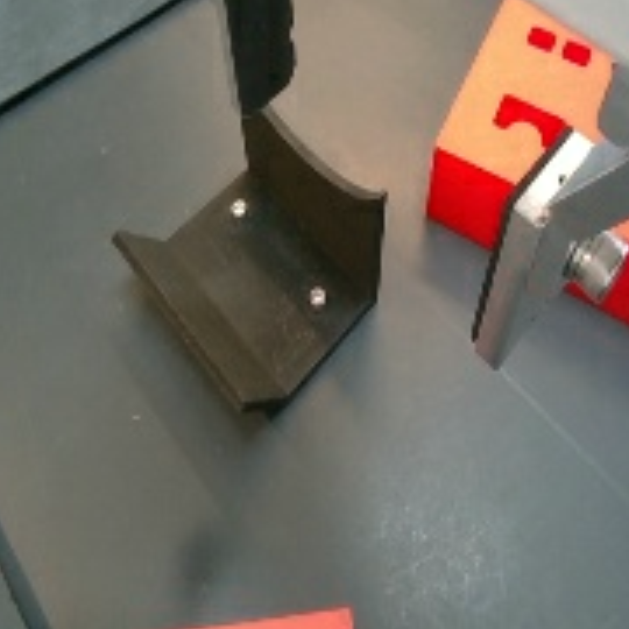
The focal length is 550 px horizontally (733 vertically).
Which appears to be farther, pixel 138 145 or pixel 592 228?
pixel 138 145

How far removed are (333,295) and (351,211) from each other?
48 millimetres

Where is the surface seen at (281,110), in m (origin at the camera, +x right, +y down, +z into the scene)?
(-0.025, -0.119, 0.420)

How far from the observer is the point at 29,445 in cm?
31.2

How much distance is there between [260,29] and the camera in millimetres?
160

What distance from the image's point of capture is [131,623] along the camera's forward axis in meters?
0.271

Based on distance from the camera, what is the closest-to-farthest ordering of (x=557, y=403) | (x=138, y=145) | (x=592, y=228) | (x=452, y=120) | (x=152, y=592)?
(x=592, y=228)
(x=152, y=592)
(x=557, y=403)
(x=452, y=120)
(x=138, y=145)

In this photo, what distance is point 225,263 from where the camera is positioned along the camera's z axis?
13.84 inches

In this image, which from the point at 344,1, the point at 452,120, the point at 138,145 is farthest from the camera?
the point at 344,1

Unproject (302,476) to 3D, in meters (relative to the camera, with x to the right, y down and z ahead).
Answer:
(-0.006, 0.066, 0.298)

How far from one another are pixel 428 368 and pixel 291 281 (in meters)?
0.093

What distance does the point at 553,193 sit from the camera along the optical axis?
0.102 meters

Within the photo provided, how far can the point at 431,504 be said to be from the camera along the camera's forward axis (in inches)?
11.37

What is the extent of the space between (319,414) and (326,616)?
0.098 metres

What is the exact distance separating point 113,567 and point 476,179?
0.853 feet

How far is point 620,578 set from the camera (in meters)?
0.269

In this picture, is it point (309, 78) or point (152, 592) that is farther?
point (309, 78)

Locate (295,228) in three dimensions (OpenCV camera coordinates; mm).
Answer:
(-12, -43, 360)

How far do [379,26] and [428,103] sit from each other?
0.266 feet

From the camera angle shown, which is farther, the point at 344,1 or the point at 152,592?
the point at 344,1

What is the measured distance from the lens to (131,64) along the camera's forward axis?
44.6cm

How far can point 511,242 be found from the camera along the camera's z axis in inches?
4.29

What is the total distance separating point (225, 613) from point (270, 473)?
5.7 cm
